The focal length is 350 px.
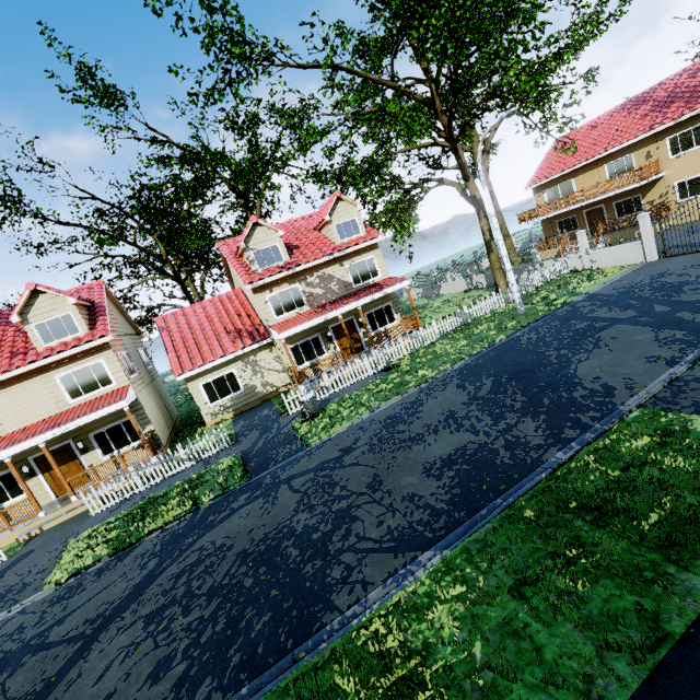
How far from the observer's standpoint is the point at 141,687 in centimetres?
577

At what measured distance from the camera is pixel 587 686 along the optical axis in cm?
367

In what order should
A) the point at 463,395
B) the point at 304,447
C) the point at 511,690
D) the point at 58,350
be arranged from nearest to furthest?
the point at 511,690
the point at 463,395
the point at 304,447
the point at 58,350

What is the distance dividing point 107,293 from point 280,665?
21265mm

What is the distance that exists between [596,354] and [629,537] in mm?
7354

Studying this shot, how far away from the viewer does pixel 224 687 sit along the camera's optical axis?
5262mm

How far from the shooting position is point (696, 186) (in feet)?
76.9

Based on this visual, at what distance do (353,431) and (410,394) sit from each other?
111 inches

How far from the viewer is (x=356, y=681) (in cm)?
461

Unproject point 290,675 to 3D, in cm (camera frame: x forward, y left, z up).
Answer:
(499, 85, -464)

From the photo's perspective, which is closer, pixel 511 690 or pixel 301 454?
pixel 511 690

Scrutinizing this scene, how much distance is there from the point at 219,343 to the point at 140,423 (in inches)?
212

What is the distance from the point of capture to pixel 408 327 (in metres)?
21.7

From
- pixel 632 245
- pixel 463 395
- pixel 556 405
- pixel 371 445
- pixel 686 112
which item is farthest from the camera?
pixel 686 112

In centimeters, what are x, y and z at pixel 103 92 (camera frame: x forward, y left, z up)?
(2480, 1747, 1825)

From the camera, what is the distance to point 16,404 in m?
15.2

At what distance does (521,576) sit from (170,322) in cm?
2043

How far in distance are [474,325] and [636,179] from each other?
17.0 meters

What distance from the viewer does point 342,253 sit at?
1988 centimetres

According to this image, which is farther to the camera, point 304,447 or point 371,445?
point 304,447

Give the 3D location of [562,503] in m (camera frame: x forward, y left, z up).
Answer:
(6.06, -3.68, -2.66)

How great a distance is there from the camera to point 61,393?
15.8 meters

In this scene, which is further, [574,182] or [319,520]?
[574,182]
